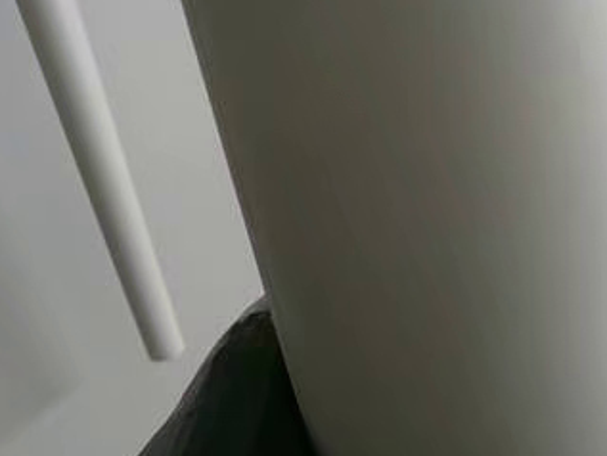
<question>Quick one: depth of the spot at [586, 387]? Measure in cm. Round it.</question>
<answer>6 centimetres</answer>
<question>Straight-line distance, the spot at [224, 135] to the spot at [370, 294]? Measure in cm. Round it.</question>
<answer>2 centimetres</answer>
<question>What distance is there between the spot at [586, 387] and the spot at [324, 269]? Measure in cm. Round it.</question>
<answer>2 centimetres</answer>
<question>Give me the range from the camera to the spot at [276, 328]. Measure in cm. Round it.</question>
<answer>7 centimetres</answer>
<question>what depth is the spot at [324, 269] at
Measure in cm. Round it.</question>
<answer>6 centimetres</answer>
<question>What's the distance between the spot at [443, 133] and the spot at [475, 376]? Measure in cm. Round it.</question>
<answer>2 centimetres</answer>
